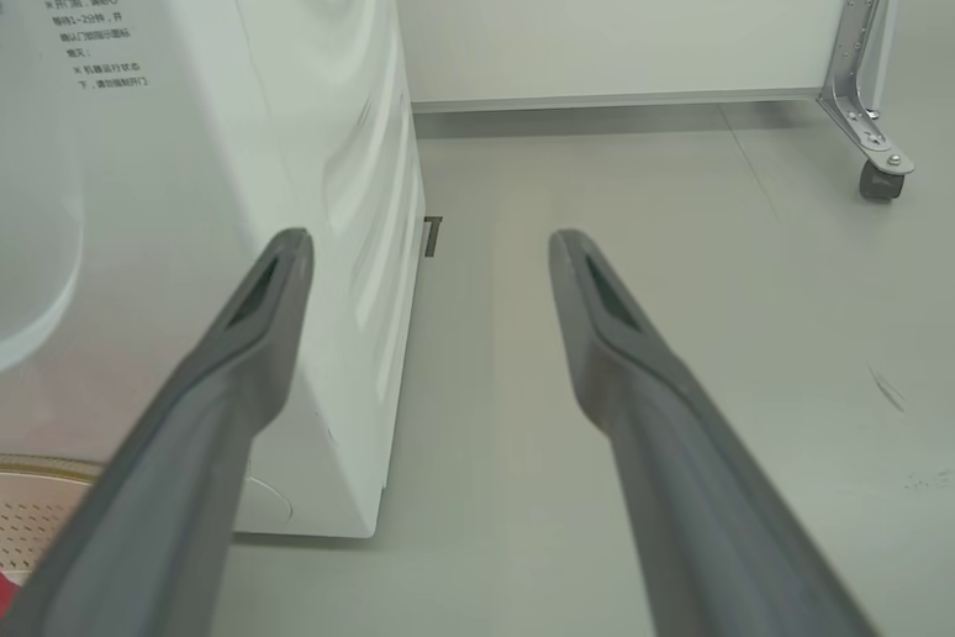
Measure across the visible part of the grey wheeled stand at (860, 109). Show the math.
Physical size ≈ 25.8 cm
Endpoints: (842, 8), (877, 199)
Size in the image = √((877 - 842)² + (199 - 8)²) = 194 px
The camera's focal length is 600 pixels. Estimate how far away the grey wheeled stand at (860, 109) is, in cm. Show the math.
Depth = focal length · physical size / size in the image = 600 · 25.8 / 194 = 79.8 cm
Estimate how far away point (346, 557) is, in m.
0.513
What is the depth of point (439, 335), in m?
0.696
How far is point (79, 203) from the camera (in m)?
0.289
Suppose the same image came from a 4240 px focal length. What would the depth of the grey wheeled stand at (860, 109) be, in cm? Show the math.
Depth = focal length · physical size / size in the image = 4240 · 25.8 / 194 = 563.9 cm
